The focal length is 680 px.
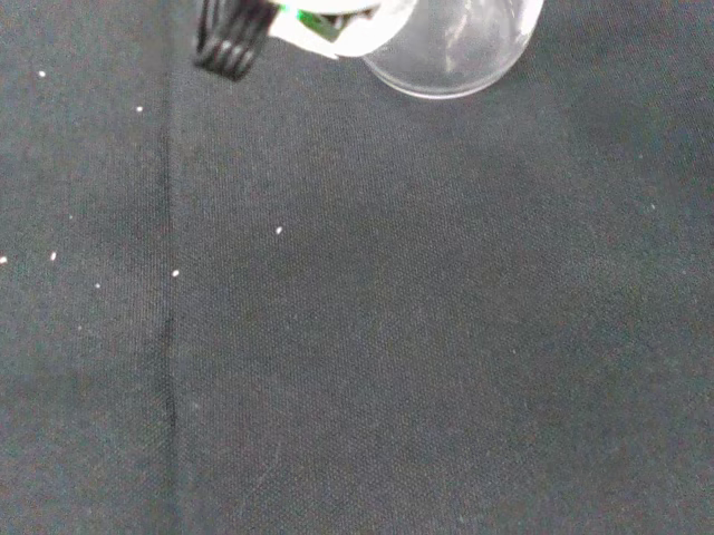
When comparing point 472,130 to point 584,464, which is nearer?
point 584,464

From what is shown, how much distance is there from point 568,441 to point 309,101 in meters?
0.106

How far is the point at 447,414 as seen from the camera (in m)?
0.151

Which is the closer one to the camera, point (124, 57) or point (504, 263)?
point (504, 263)

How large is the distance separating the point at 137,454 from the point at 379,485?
5.3 centimetres

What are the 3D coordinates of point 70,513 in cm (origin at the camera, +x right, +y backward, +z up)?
(-6.1, -14.5, -5.2)

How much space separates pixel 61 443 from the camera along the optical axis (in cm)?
15.0

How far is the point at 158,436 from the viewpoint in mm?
150

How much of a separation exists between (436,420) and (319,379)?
0.091 feet

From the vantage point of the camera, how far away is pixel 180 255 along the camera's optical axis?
16.6 centimetres

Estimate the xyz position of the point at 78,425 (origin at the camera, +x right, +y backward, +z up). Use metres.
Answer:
(-0.062, -0.151, -0.035)

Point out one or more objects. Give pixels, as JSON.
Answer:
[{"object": "beaker", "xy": [456, 46]}]

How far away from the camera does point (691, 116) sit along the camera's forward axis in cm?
17.8

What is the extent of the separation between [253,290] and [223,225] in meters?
0.019

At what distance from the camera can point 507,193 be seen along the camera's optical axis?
17.1cm

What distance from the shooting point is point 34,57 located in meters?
0.189

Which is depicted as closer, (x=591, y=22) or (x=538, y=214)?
(x=538, y=214)

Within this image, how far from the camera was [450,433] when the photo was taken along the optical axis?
0.490 feet
